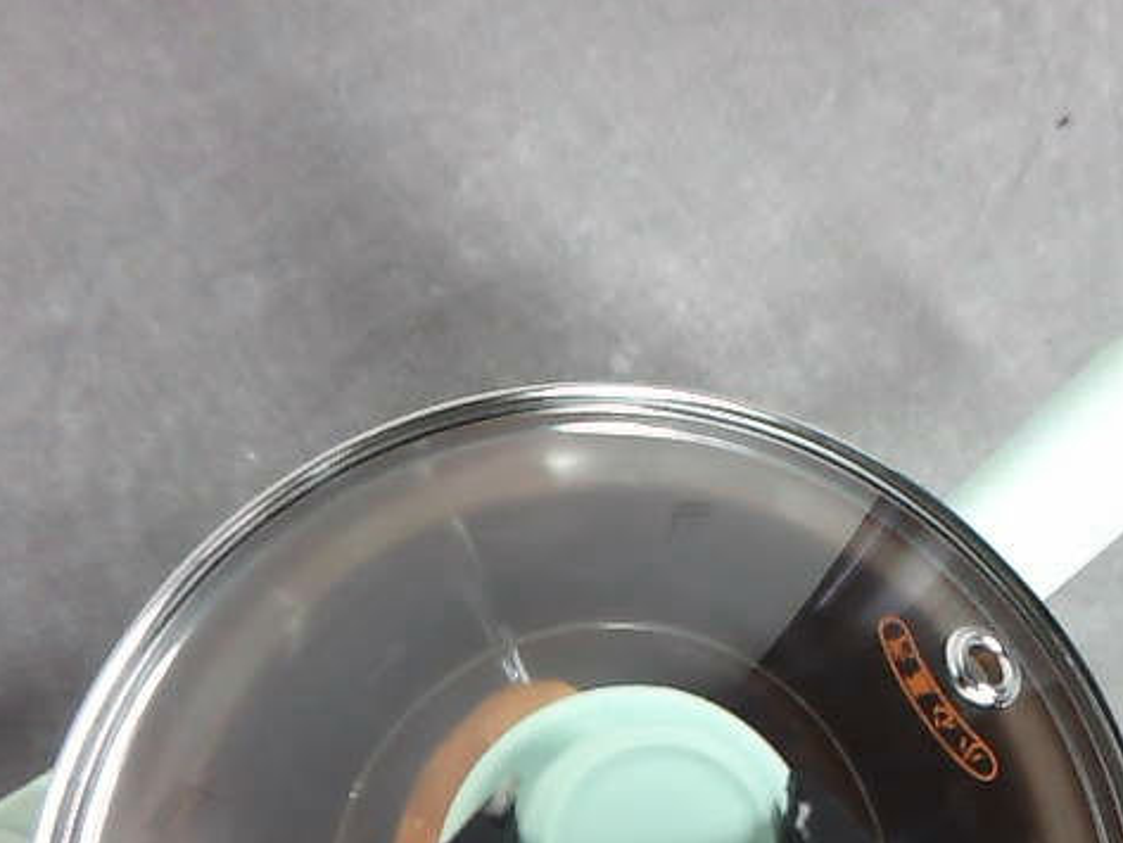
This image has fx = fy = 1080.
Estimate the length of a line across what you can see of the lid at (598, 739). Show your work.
Actual size ≈ 15.4 cm
Edge pixels: (61, 762), (1109, 719)
Size in the image = √((1109 − 61)² + (762 − 719)²) = 1049 px
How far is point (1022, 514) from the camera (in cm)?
20.9
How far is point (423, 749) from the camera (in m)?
0.179
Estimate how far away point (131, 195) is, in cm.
35.0
